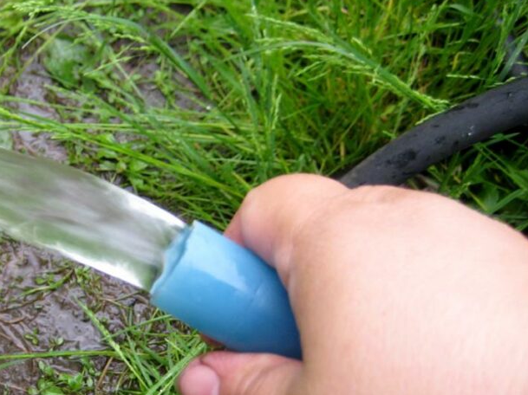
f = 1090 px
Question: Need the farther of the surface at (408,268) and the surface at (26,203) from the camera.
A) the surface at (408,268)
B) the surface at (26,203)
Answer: B)

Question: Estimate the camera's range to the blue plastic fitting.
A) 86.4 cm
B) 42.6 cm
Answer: B)

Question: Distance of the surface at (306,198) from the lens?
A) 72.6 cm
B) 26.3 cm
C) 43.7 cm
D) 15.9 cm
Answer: C)

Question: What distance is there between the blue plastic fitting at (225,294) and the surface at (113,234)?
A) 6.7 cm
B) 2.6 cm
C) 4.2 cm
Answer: A)

